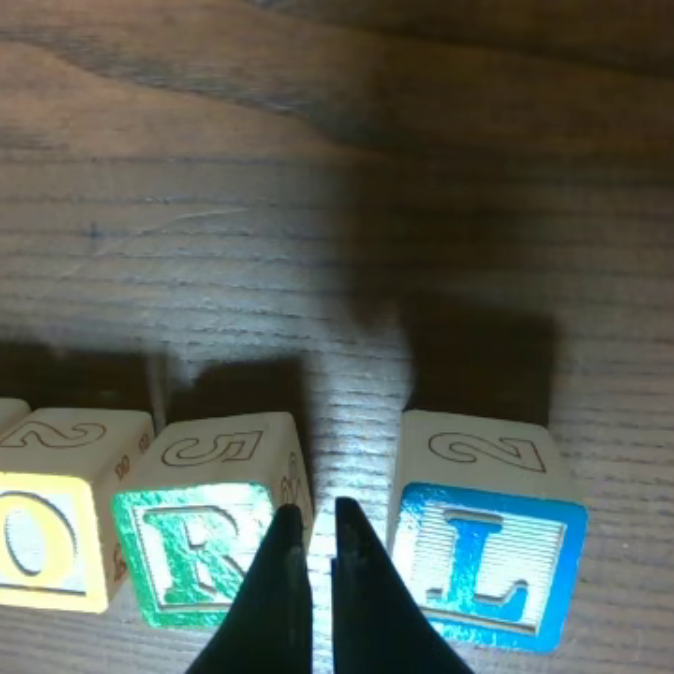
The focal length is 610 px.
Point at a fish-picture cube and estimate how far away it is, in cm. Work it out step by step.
Pixel: (489, 513)
Edges: (391, 519), (582, 544)
Size in pixels = sqrt((582 - 391)^2 + (544 - 519)^2) = 193 px
Physical size: about 3.1 cm
Distance = focal length * physical size / size in pixels = 610 * 3.1 / 193 = 9.8 cm
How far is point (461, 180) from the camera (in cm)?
11.4
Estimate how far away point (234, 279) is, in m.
0.126
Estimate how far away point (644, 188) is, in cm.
11.0
